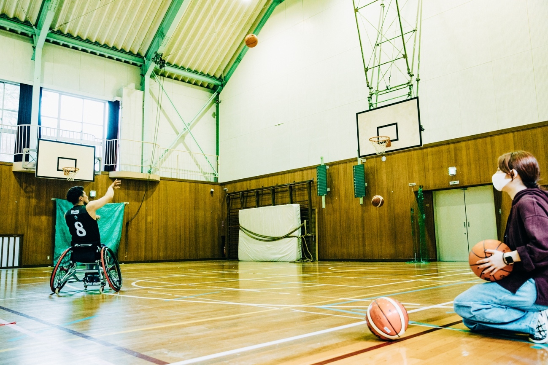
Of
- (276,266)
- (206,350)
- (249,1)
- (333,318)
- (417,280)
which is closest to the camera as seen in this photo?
(206,350)

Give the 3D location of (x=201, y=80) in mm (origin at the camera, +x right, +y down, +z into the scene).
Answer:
(-3006, -4239, 16953)

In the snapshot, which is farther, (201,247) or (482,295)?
(201,247)

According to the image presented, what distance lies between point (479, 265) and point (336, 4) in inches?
501

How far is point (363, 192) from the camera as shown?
12102 millimetres

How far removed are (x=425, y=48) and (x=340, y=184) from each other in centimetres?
459

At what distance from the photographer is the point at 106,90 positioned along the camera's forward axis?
48.1ft

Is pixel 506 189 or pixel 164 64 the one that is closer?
pixel 506 189

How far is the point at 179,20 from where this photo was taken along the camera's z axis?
1378 centimetres

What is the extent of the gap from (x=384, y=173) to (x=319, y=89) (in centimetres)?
373

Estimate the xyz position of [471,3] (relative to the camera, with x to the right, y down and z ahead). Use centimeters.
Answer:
(502, -456, 1039)

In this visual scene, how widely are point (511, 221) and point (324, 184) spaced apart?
35.1ft

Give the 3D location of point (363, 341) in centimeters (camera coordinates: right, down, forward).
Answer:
(52, 93, 239)

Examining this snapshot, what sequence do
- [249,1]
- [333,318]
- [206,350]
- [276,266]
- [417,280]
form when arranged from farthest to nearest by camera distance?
1. [249,1]
2. [276,266]
3. [417,280]
4. [333,318]
5. [206,350]

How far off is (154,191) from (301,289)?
35.3 feet

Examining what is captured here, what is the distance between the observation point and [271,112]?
15227 mm

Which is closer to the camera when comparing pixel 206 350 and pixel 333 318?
pixel 206 350

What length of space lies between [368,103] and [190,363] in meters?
11.3

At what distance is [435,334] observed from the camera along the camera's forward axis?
252 cm

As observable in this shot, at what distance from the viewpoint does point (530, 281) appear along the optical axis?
7.46 feet

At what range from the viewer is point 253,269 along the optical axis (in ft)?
33.3

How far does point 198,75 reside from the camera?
1672cm

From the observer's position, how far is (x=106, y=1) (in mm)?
13211
